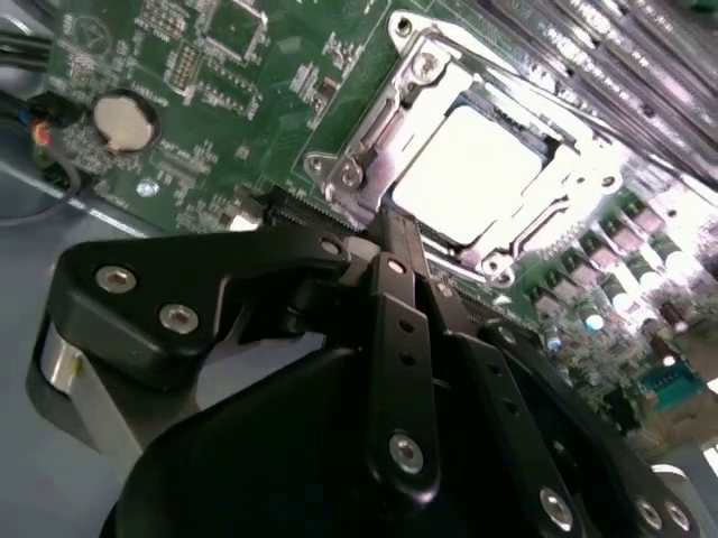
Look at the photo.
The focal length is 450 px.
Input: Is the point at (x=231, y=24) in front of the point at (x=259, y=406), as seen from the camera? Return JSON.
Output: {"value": false}
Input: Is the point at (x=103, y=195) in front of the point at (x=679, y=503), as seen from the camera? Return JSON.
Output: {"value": false}
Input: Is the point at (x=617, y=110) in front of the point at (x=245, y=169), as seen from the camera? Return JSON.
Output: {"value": true}
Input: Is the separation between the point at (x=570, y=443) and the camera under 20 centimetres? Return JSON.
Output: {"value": true}
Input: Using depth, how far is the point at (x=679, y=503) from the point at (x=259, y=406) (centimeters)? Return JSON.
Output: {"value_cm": 8.2}
